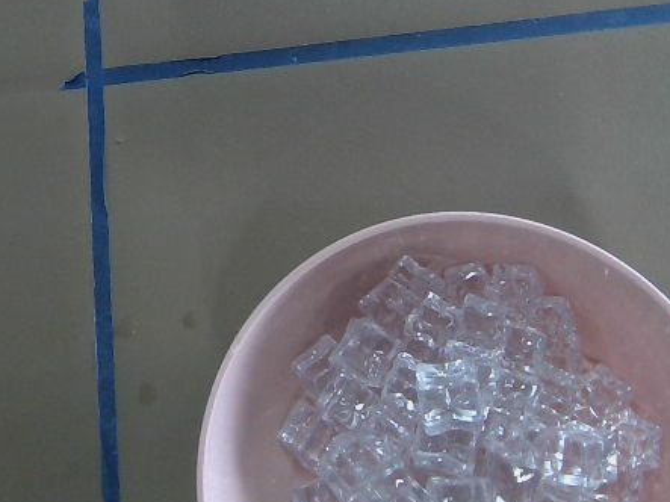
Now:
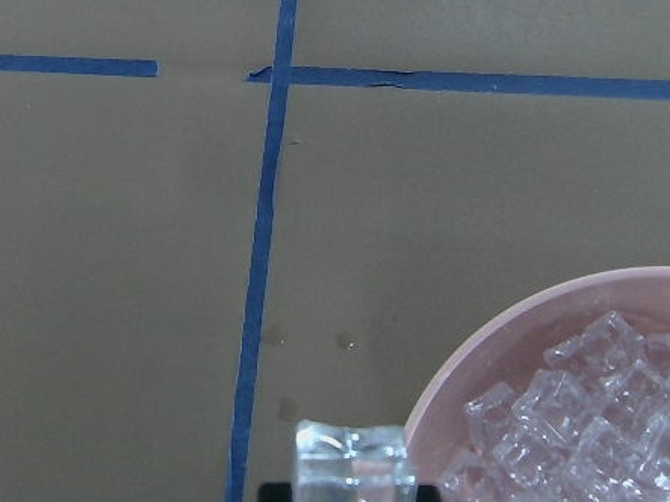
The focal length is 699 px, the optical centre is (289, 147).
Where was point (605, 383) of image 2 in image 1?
[407, 320]
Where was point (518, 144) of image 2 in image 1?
[322, 110]
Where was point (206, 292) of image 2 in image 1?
[55, 299]
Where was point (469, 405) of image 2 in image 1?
[298, 361]
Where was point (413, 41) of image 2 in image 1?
[214, 26]
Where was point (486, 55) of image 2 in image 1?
[283, 29]
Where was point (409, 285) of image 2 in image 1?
[241, 258]
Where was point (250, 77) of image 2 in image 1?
[66, 86]
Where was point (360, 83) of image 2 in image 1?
[171, 75]
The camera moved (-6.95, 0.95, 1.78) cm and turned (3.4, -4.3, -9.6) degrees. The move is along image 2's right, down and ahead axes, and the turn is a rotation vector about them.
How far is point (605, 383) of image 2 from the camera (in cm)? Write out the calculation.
Same point in image 1: (407, 320)
Lens distortion: small
Without the rotation = (407, 320) rotated by (-3.4, 4.3, 9.6) degrees = (429, 390)
Parallax in x = 429 − 605 = -176 px
Pixels from centre = 429 − 289 = 140 px
Depth = (focal length × move right − pixels from centre × move ahead) / parallax = (699 × (-6.95) − 140 × 1.78) / (-176) = (-4858.05 − 249.2) / (-176) = -5107.25 / (-176) = 29.0 cm
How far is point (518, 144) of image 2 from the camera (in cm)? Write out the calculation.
Same point in image 1: (322, 110)
Lens distortion: small
Without the rotation = (322, 110) rotated by (-3.4, 4.3, 9.6) degrees = (377, 162)
Parallax in x = 377 − 518 = -141 px
Pixels from centre = 377 − 289 = 88 px
Depth = (focal length × move right − pixels from centre × move ahead) / parallax = (699 × (-6.95) − 88 × 1.78) / (-141) = (-4858.05 − 156.64) / (-141) = -5014.69 / (-141) = 35.6 cm
